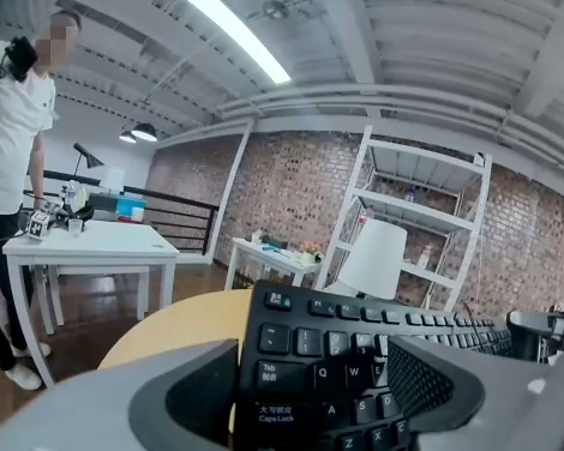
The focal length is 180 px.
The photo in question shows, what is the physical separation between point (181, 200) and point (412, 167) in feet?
9.517

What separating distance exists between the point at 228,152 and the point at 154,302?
277.7 cm

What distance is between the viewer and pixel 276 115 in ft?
9.266

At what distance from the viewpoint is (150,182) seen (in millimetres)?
5680

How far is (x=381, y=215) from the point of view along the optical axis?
1710 millimetres

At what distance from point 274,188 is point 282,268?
143.7cm

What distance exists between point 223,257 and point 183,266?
2.196ft

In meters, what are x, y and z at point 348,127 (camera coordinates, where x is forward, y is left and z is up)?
(2.089, -0.798, 1.264)

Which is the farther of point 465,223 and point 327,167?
point 327,167

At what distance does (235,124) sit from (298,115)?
49.70 inches

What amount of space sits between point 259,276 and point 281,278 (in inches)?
12.08

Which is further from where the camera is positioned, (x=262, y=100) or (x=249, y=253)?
(x=262, y=100)

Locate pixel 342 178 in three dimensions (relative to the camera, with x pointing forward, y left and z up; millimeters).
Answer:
(2065, -704, 579)

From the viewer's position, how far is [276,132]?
2.768 metres

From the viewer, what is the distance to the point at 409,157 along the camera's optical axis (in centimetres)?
121.8

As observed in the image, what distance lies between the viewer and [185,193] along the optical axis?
160.02 inches

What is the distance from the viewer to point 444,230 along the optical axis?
1.234m

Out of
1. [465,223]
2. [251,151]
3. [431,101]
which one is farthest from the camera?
[251,151]

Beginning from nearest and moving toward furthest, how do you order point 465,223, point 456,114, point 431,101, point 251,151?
1. point 465,223
2. point 456,114
3. point 431,101
4. point 251,151

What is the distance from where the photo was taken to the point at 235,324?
0.474m

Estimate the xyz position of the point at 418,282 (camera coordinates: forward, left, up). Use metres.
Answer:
(1.423, -1.339, -0.544)

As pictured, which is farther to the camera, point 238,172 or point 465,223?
point 238,172

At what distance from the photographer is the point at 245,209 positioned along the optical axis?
286.3 centimetres
